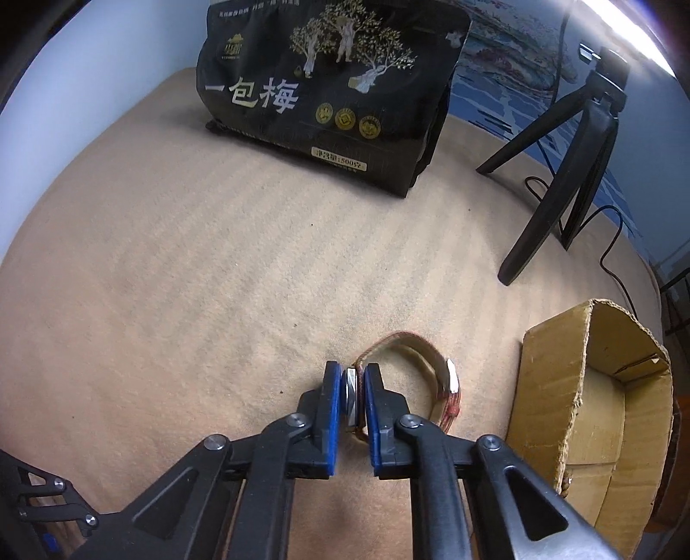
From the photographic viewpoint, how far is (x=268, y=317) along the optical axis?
0.14m

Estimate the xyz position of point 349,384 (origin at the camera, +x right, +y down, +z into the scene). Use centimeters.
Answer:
(0.1, 3.7, 11.2)

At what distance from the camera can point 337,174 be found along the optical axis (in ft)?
0.64

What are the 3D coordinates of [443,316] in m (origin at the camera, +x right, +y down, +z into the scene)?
(0.058, 0.010, 0.153)

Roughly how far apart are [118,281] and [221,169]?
125mm

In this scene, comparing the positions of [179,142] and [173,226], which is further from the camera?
[179,142]

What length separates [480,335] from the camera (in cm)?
15.0

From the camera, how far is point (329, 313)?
14.6 centimetres

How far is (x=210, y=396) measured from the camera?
120 millimetres

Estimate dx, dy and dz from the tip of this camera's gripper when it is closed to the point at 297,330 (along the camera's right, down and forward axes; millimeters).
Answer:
(-28, -20, 11)

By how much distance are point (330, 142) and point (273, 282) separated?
0.372 ft

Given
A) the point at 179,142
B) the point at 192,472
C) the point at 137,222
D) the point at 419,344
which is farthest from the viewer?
the point at 179,142

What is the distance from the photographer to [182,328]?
13.3cm

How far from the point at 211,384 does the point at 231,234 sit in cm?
9.7

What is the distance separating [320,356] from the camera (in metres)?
0.14

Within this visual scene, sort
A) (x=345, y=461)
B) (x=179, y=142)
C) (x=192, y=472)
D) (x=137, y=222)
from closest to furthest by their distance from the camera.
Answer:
1. (x=192, y=472)
2. (x=345, y=461)
3. (x=137, y=222)
4. (x=179, y=142)

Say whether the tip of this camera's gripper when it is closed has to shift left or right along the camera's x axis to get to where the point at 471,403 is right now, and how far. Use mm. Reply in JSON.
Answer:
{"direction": "right", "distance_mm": 69}

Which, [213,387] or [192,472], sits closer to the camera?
[192,472]

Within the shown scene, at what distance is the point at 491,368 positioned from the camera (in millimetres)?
141

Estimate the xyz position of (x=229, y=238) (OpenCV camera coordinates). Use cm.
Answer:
(-7.8, -4.1, 16.1)

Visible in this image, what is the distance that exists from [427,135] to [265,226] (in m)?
0.12

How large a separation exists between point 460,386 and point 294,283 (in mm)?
112

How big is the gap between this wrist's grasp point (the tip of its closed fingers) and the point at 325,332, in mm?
26

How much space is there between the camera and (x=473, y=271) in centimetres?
17.0

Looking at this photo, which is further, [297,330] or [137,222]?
[137,222]

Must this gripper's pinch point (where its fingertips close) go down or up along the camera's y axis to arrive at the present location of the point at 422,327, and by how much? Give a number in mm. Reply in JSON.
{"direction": "up", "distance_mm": 20}

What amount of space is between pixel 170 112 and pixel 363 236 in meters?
0.35
